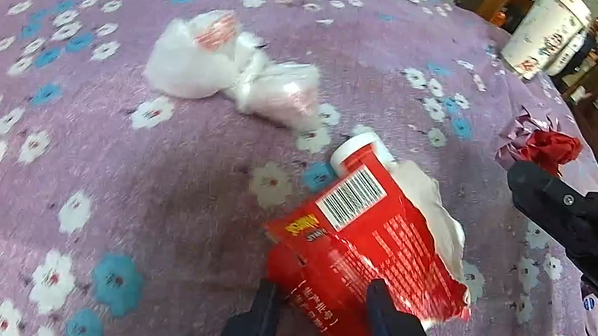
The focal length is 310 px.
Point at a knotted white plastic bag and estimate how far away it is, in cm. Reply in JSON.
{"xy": [223, 68], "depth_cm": 14.4}
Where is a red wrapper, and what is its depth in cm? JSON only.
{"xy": [552, 150], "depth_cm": 13.0}
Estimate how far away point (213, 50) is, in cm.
13.5
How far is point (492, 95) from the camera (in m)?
0.315
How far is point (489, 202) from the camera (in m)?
0.215
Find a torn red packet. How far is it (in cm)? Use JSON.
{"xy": [366, 244], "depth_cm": 12.1}
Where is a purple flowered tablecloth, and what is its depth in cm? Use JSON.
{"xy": [71, 155], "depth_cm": 12.0}
